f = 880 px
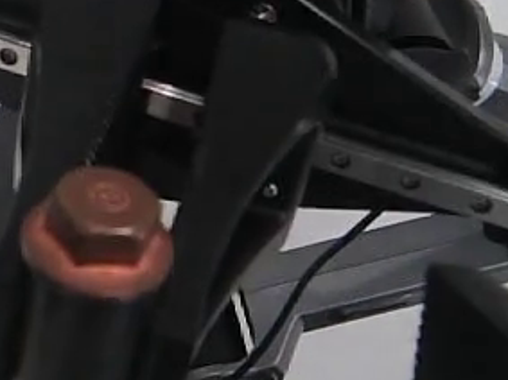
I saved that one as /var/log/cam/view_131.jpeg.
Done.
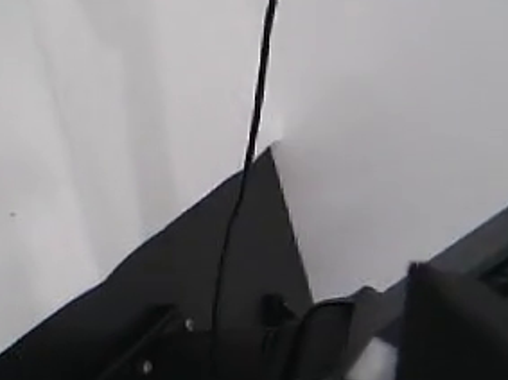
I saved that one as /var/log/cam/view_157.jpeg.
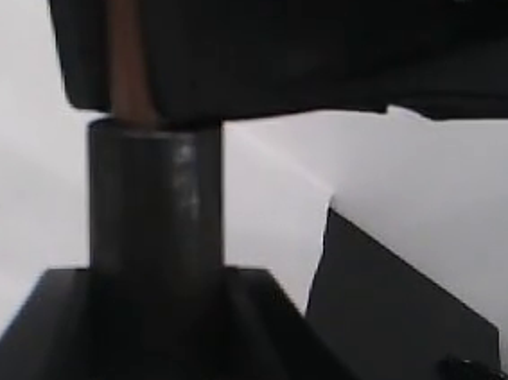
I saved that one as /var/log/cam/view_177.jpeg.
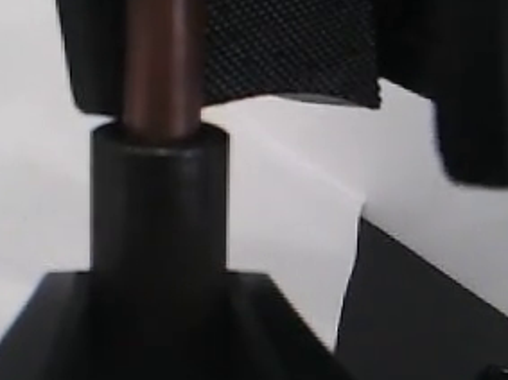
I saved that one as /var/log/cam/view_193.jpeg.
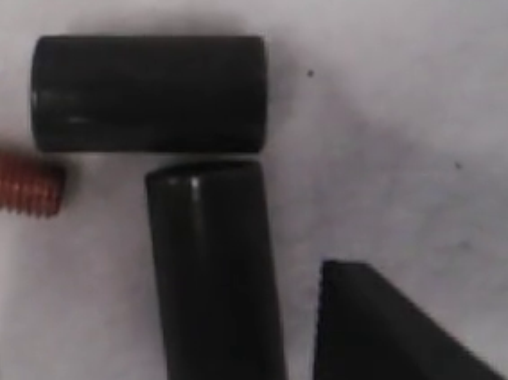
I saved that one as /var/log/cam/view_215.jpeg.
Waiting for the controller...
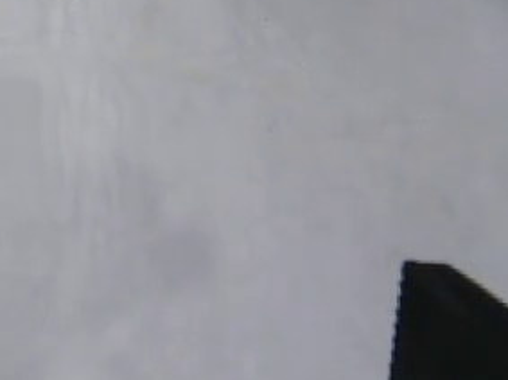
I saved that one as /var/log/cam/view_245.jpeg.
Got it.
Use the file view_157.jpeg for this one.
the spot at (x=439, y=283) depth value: 113 mm
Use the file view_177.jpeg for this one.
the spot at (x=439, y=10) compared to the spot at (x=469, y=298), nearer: the spot at (x=439, y=10)
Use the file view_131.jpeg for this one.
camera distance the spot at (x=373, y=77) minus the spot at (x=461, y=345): 94 mm
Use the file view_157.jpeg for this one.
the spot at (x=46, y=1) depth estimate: 572 mm
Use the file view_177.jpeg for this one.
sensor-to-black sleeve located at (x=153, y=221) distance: 108 mm
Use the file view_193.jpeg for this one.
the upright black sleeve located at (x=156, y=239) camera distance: 108 mm
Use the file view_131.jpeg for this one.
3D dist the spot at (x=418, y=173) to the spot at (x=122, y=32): 72 mm
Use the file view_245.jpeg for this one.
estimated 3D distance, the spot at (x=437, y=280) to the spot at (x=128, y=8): 353 mm
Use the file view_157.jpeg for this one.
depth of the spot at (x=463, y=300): 108 mm
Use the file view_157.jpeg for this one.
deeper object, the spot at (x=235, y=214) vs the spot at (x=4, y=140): the spot at (x=235, y=214)
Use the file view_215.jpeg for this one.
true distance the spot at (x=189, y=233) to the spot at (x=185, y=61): 23 mm
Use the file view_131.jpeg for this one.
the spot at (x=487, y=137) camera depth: 208 mm
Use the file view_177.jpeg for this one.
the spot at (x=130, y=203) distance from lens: 108 mm
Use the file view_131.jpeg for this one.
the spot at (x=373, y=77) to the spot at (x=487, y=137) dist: 29 mm
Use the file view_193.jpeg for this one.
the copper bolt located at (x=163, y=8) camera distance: 105 mm
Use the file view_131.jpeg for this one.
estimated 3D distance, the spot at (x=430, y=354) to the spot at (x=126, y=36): 97 mm
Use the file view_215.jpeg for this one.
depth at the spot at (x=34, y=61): 120 mm
